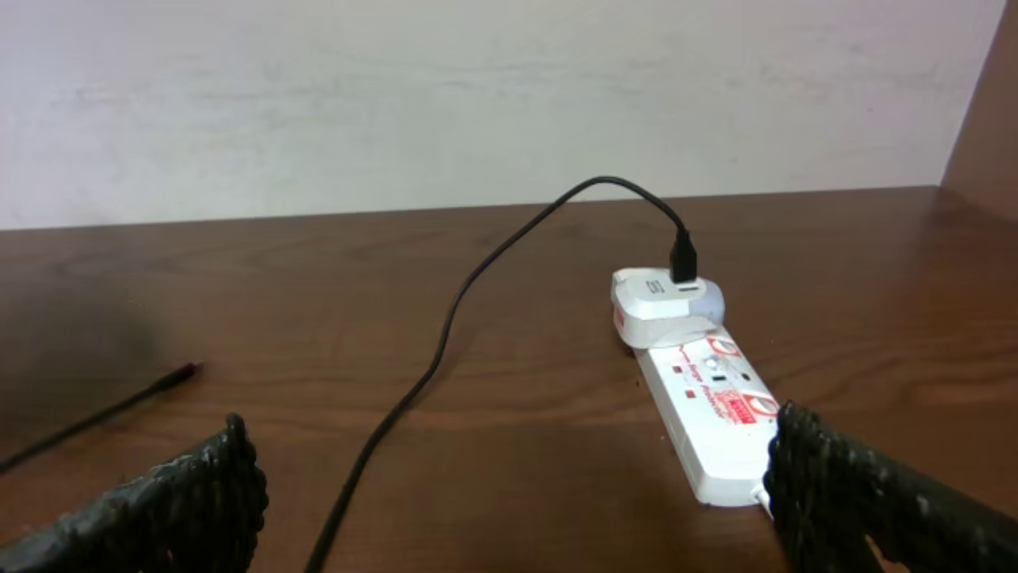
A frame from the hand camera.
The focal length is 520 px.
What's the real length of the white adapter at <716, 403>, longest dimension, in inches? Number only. 6.1
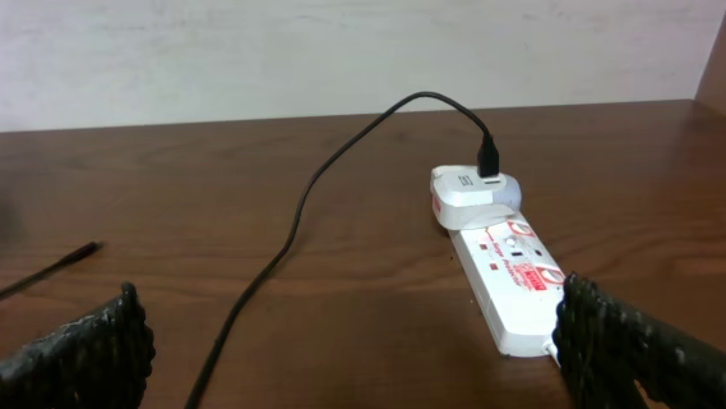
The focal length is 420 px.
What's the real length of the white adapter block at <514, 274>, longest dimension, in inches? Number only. 4.1
